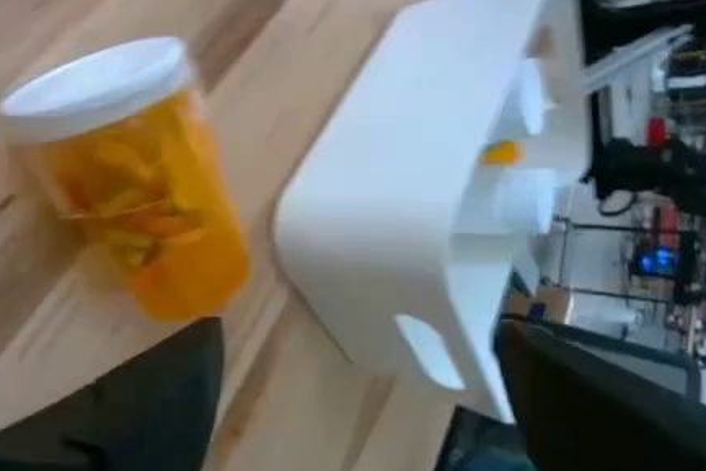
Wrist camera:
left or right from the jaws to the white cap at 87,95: left
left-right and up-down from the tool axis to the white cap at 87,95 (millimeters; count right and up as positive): [-60, 50]
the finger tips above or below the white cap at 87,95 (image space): below
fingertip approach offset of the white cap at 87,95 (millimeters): 19
